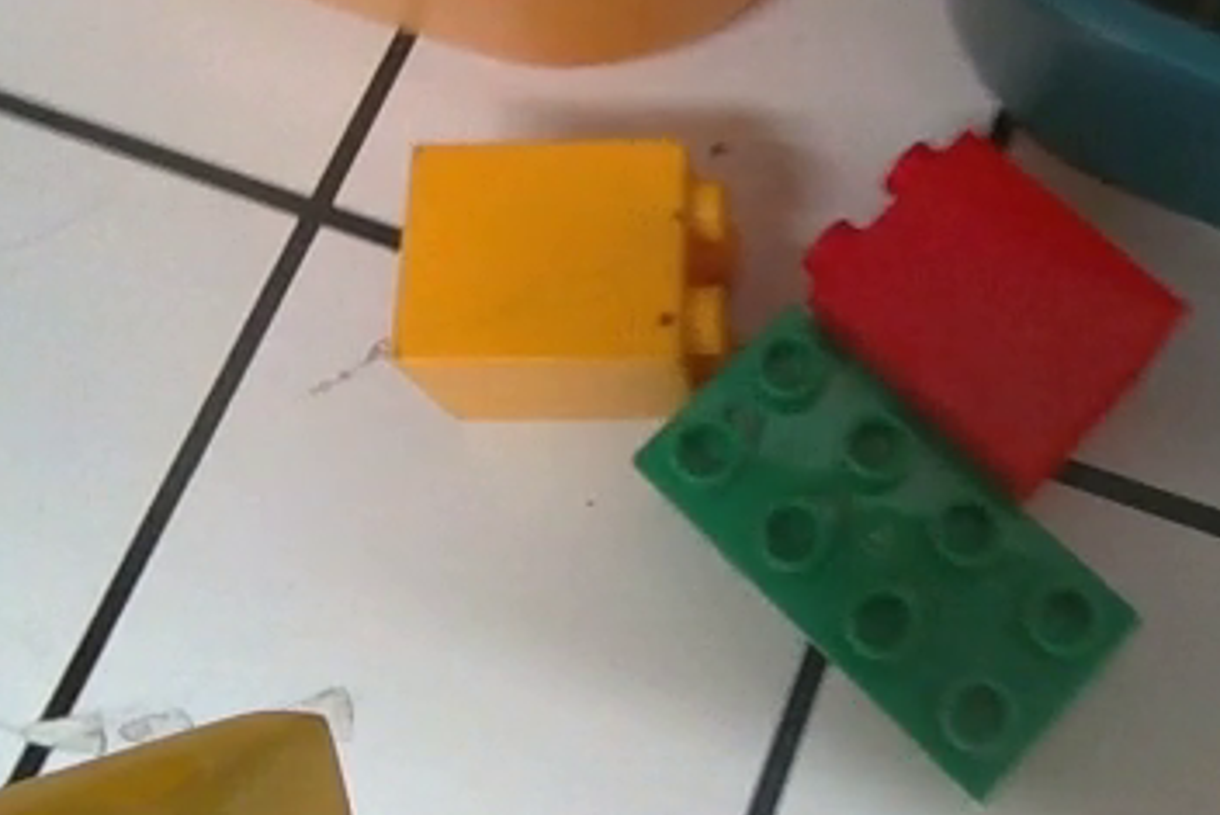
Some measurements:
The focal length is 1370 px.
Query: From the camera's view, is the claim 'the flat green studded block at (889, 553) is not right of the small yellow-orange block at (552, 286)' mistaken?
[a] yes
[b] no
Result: [a]
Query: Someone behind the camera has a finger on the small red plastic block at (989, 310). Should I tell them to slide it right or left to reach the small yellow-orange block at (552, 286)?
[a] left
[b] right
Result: [a]
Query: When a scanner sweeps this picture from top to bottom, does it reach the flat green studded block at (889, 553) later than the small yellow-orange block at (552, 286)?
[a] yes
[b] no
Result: [a]
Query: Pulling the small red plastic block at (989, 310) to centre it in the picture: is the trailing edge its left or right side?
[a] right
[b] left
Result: [a]
